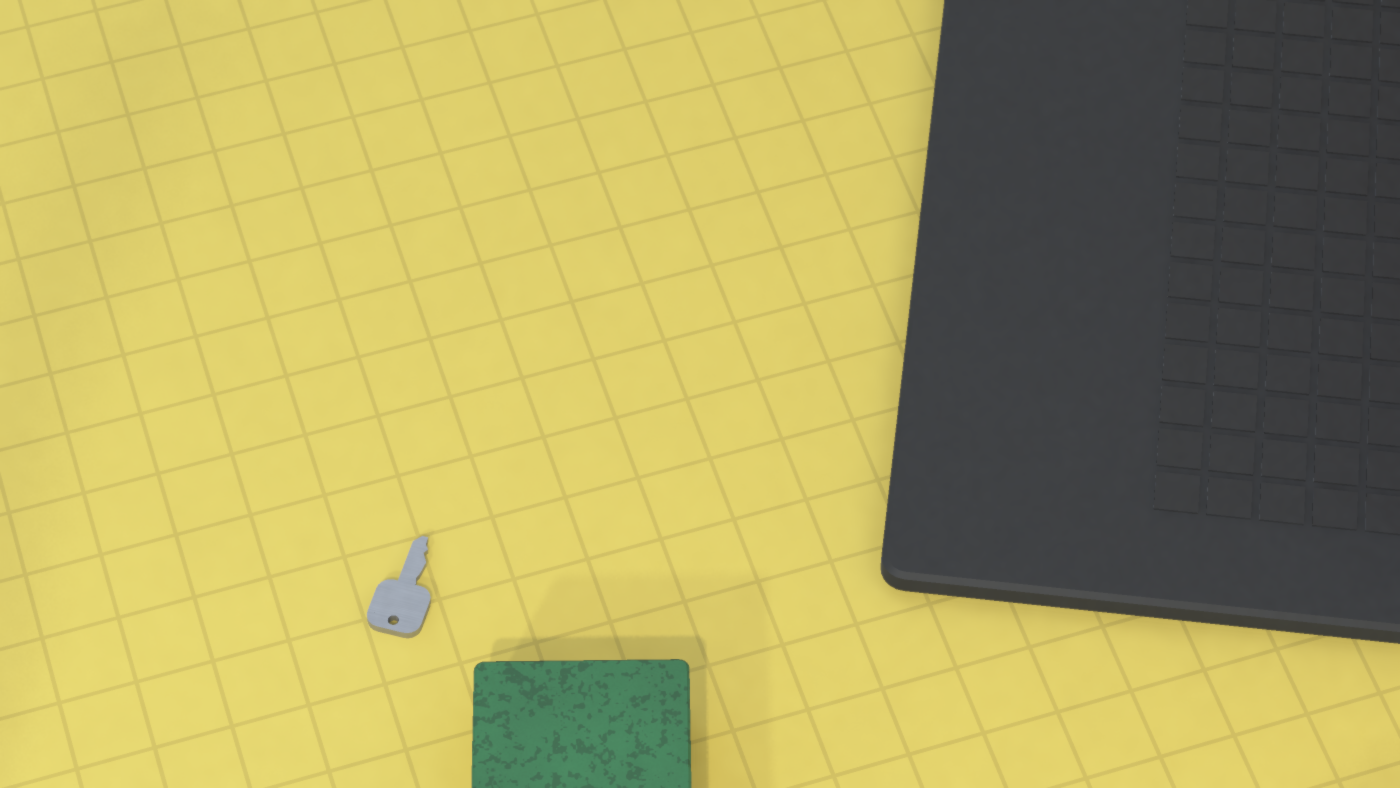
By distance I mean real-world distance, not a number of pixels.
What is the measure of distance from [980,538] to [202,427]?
290 millimetres

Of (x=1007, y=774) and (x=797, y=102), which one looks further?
(x=797, y=102)

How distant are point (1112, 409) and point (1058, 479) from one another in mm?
37

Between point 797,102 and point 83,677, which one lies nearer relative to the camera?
point 83,677

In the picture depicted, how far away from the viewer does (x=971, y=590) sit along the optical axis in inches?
54.35

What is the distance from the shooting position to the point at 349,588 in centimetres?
138.8

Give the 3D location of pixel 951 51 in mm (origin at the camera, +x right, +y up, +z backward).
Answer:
(99, 134, -1514)

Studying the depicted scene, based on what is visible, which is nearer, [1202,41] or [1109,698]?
[1109,698]

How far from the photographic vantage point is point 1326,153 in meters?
1.49

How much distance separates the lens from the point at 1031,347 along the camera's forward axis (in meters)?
1.43

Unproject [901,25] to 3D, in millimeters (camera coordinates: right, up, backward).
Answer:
(80, 147, -1537)

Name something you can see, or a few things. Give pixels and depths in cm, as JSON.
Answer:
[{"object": "key", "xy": [402, 597], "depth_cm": 138.2}]

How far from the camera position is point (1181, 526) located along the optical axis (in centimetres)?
139.0

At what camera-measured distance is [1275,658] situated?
1.37m

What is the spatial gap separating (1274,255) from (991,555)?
0.17 meters

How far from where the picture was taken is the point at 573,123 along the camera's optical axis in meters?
1.51

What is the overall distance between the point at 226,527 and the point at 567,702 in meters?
0.16

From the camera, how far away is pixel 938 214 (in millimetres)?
1469
